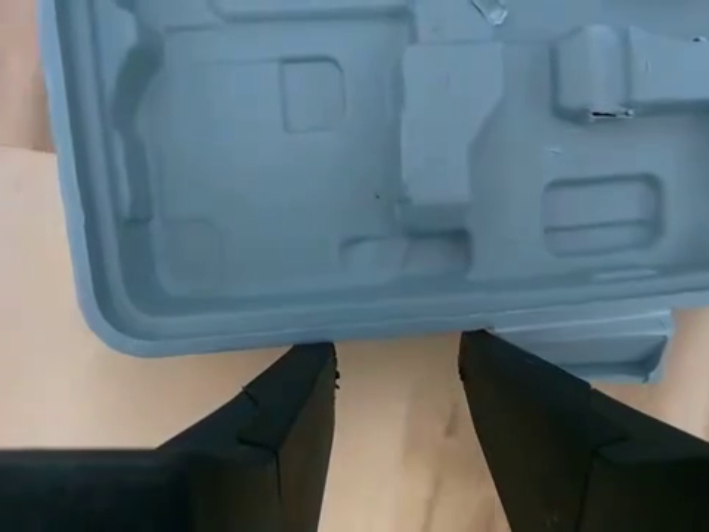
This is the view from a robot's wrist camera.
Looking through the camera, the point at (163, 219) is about 11 cm away.
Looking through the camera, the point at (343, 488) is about 13 cm away.
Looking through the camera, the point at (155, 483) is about 3 cm away.
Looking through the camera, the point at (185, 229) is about 11 cm away.
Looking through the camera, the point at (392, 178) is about 12 cm away.
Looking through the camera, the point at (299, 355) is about 9 cm away.
